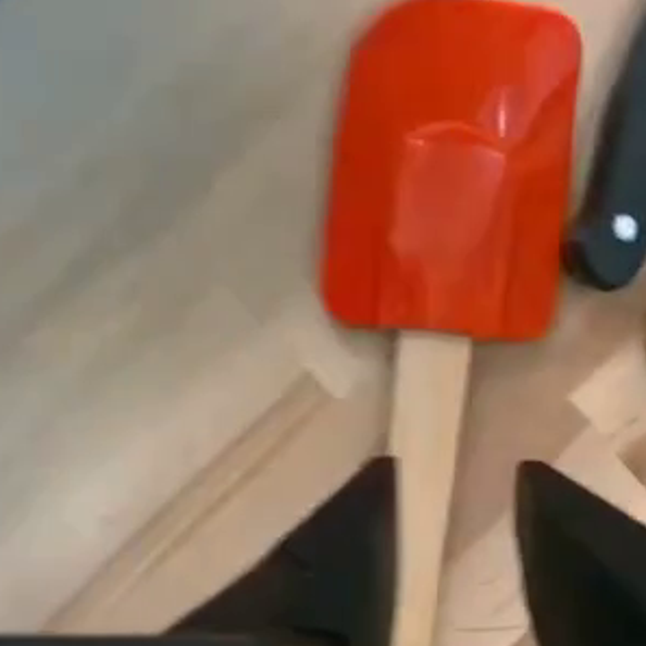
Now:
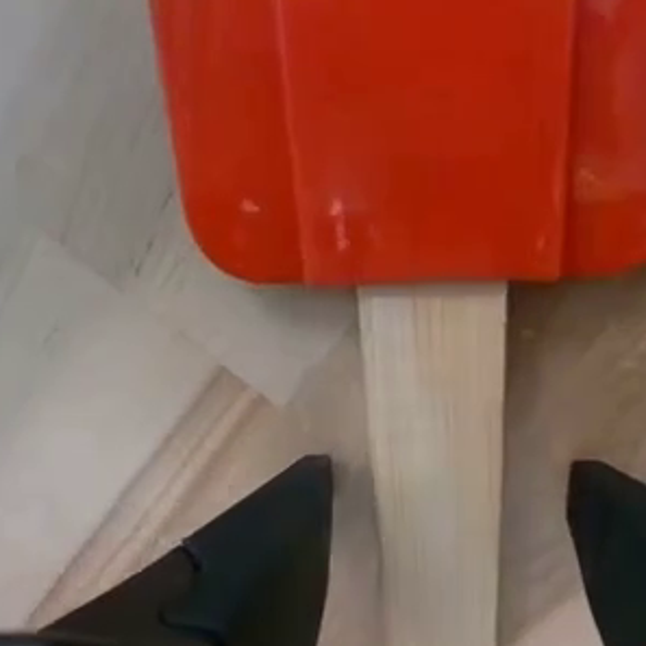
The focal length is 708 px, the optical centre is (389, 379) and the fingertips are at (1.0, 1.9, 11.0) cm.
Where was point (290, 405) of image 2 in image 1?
[343, 400]
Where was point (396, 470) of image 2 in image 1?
[404, 441]
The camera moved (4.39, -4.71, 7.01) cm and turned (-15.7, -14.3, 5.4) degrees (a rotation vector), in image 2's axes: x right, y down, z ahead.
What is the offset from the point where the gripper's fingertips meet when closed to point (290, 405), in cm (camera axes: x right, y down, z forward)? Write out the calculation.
Same point in image 1: (343, 400)
Lens distortion: small
Without the rotation = (343, 400) rotated by (15.7, 14.3, -5.4) degrees = (516, 196)
Parallax in x = 516 − 290 = 226 px
Pixels from centre = 516 − 389 = 127 px
Depth = (focal length × move right − pixels from centre × move ahead) ÷ parallax = (708 × 4.39 − 127 × 7.01) ÷ 226 = (3108.12 − 890.27) ÷ 226 = 2217.85 ÷ 226 = 9.8 cm
Right of the camera = (x − centre x) × depth ÷ focal length = (290 − 389) × 9.8 ÷ 708 = -1.4 cm
Down from the camera = (y − centre y) × depth ÷ focal length = (405 − 379) × 9.8 ÷ 708 = 0.4 cm
Offset = (right, down, depth) − fingertips = (-1.4, 0.4, 9.8) − (1.0, 1.9, 11.0) = (-2.4, -1.5, -1.2) cm
Between the fingers? no
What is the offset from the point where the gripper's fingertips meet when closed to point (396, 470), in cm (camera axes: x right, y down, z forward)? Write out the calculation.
Same point in image 1: (404, 441)
Lens distortion: small
Without the rotation = (404, 441) rotated by (15.7, 14.3, -5.4) degrees = (585, 233)
Parallax in y = 233 − 470 = -237 px
Pixels from centre = 233 − 379 = -146 px
Depth = (focal length × move down − pixels from centre × move ahead) ÷ parallax = (708 × (-4.71) − (-146) × 7.01) ÷ (-237) = (-3334.68 − (-1023.46)) ÷ (-237) = -2311.22 ÷ (-237) = 9.8 cm
Right of the camera = (x − centre x) × depth ÷ focal length = (396 − 389) × 9.8 ÷ 708 = 0.1 cm
Down from the camera = (y − centre y) × depth ÷ focal length = (470 − 379) × 9.8 ÷ 708 = 1.3 cm
Offset = (right, down, depth) − fingertips = (0.1, 1.3, 9.8) − (1.0, 1.9, 11.0) = (-0.9, -0.6, -1.2) cm
Between the fingers? maybe
